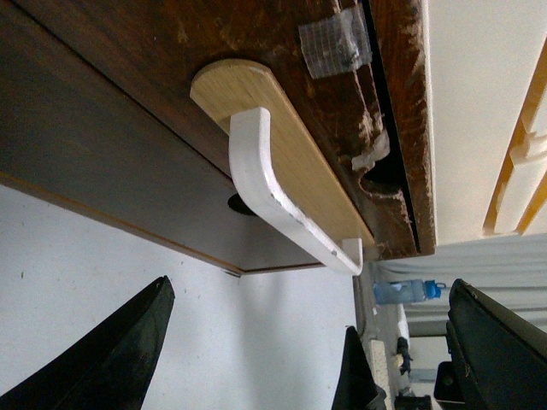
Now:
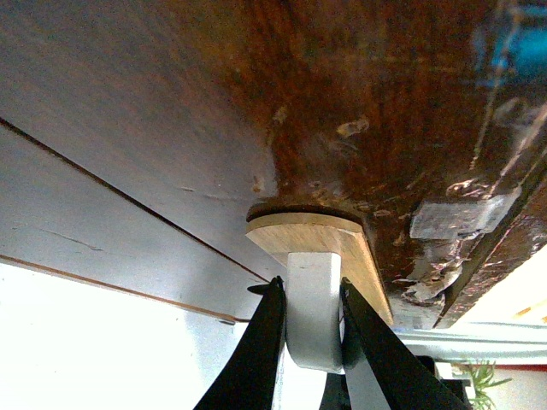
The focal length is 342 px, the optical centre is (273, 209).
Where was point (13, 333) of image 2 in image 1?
[35, 251]
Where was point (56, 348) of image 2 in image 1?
[72, 269]
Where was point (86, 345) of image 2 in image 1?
[98, 272]
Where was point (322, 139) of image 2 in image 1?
out of view
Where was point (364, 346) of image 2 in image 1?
on the gripper
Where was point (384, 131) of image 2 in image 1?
out of view
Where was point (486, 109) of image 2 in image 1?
out of view
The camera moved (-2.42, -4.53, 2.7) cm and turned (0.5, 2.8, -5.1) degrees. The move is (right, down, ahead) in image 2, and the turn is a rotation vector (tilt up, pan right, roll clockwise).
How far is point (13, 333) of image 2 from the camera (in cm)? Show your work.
Match in image 1: (35, 251)
Lens distortion: small
With the camera's turn undone = (35, 251) rotated by (-0.5, -2.8, 5.1) degrees = (6, 233)
Shift in y = 233 - 333 = -100 px
Pixels from centre = 233 - 209 = 24 px
Depth = (focal length · move down - pixels from centre · move ahead) / shift = (342 · (-4.53) - 24 · 2.7) / (-100) = (-1549.26 - 64.8) / (-100) = -1614.06 / (-100) = 16.1 cm
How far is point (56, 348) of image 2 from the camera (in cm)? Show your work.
Match in image 1: (72, 269)
Lens distortion: small
With the camera's turn undone = (72, 269) rotated by (-0.5, -2.8, 5.1) degrees = (44, 255)
Shift in y = 255 - 348 = -93 px
Pixels from centre = 255 - 209 = 46 px
Depth = (focal length · move down - pixels from centre · move ahead) / shift = (342 · (-4.53) - 46 · 2.7) / (-93) = (-1549.26 - 124.2) / (-93) = -1673.46 / (-93) = 18.0 cm
